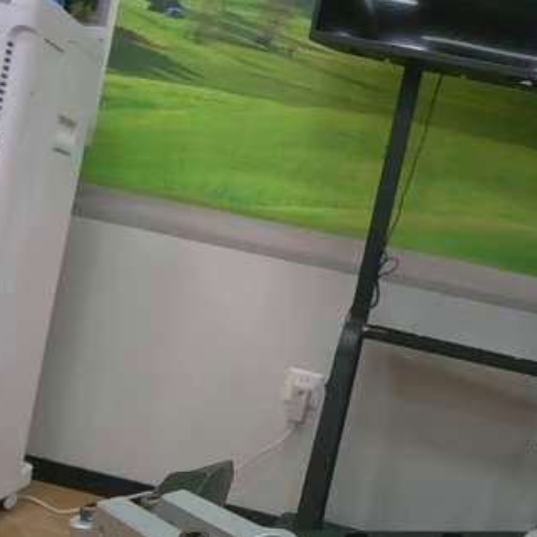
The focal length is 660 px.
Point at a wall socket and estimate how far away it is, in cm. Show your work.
Position in the image: (303, 387)
Opposite edges: (296, 421), (307, 372)
Apparent size = √((307 − 296)² + (421 − 372)²) = 50 px
Physical size ≈ 12.2 cm
Depth = focal length × physical size ÷ apparent size = 660 × 12.2 ÷ 50 = 161.0 cm
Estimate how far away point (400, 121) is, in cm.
144.7
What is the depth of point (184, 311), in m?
1.632
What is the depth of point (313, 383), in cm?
160.4
